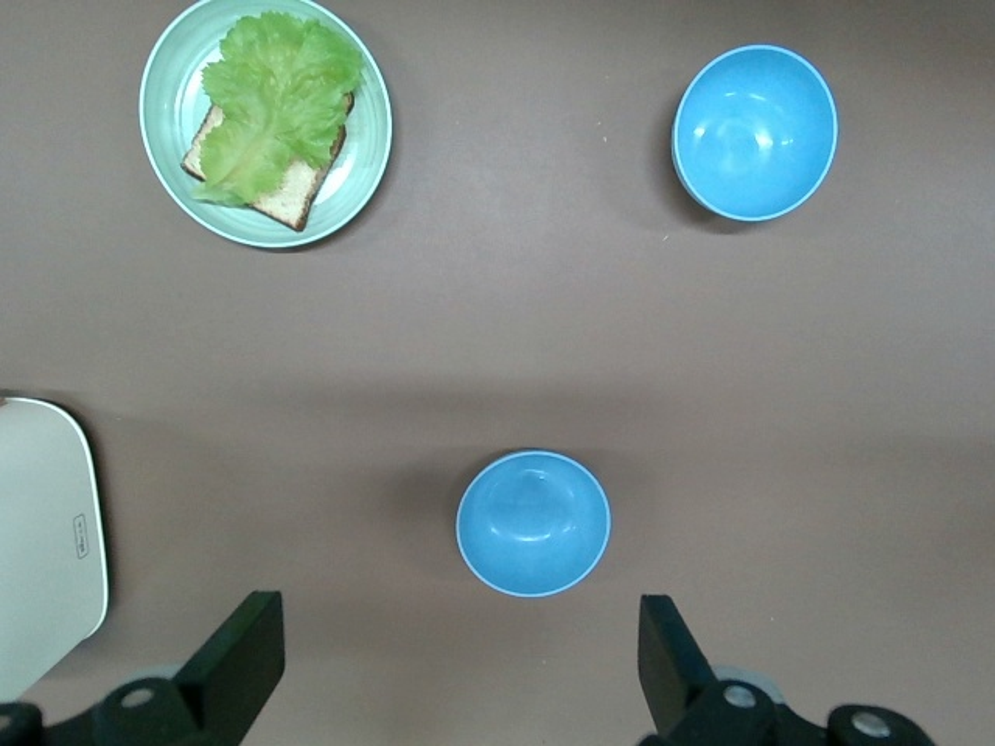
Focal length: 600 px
In reality, the blue bowl at pixel <754, 125> is 0.13 metres wide.
